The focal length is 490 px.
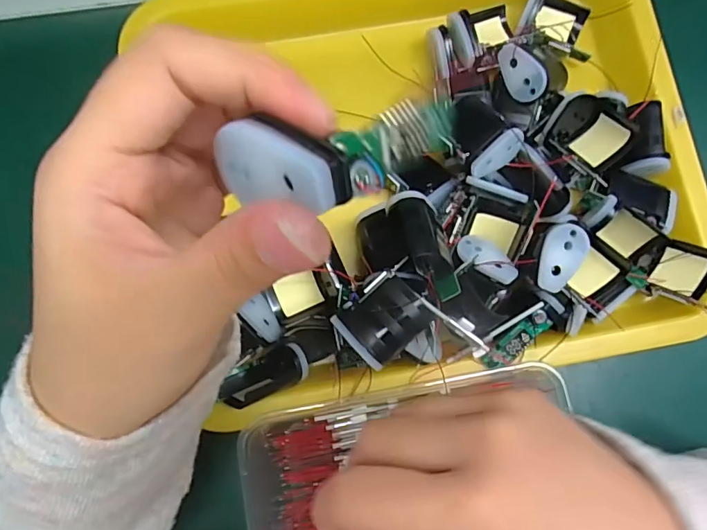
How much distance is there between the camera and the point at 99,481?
14.6 centimetres

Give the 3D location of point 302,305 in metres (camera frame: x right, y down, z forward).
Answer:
(-0.029, 0.023, 0.281)

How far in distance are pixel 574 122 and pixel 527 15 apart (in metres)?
0.092

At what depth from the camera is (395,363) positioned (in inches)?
10.64

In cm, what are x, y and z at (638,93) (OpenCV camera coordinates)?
(18.5, -11.1, 31.5)

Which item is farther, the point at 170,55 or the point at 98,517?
the point at 98,517

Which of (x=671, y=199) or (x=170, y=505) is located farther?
(x=671, y=199)

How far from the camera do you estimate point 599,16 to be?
1.065 ft

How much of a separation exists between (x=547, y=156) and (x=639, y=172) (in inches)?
2.62

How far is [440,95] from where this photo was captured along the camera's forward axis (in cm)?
31.1

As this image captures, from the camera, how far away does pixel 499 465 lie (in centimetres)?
13.9

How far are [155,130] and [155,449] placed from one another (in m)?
0.107

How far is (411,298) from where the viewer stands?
24.1cm

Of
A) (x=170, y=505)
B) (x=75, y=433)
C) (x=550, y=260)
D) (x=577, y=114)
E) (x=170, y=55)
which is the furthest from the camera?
(x=577, y=114)

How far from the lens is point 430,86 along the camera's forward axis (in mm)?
314

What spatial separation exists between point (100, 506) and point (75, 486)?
1.8 cm

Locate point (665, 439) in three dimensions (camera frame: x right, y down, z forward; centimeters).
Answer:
(19.5, 10.9, 30.3)

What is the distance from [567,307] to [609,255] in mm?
37

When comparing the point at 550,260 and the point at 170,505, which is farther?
the point at 550,260

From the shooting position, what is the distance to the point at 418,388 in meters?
0.266

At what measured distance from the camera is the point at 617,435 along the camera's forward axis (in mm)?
185

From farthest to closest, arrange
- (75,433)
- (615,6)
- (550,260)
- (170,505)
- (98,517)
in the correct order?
(615,6)
(550,260)
(170,505)
(98,517)
(75,433)
